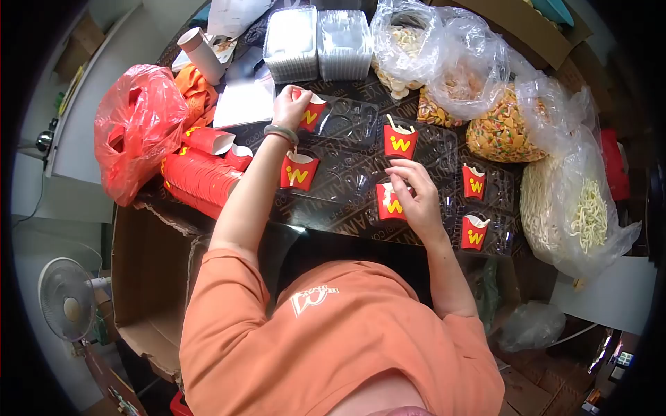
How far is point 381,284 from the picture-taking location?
1.181ft

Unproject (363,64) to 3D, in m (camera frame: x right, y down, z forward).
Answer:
(0.058, -0.347, 0.407)

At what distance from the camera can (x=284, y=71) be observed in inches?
16.57

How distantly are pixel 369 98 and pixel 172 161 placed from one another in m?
0.514

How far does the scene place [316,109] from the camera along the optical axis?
396mm

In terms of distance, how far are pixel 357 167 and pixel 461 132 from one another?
1.031ft

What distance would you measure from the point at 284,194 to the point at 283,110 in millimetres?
182

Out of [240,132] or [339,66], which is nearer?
[339,66]

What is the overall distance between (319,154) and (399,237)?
25.4cm

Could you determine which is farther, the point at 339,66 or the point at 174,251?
the point at 174,251

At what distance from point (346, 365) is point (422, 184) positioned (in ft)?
0.863

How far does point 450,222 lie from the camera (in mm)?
453

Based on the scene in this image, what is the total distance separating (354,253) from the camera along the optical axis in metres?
0.759

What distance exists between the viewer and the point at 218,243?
286 millimetres

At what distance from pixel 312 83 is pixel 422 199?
1.342 ft

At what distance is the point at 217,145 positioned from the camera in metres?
0.420

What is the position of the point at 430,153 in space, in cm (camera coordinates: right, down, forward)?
(22.3, -14.2, 46.6)

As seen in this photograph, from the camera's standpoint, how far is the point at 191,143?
1.352 feet

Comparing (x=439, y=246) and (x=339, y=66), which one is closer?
(x=439, y=246)

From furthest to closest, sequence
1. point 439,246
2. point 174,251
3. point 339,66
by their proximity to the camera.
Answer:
point 174,251
point 339,66
point 439,246

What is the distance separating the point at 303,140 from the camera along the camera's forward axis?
18.23 inches

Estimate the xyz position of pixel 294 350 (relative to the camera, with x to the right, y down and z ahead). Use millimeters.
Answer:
(-41, 131, 168)

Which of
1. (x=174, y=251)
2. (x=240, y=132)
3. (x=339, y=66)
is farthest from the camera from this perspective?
(x=174, y=251)
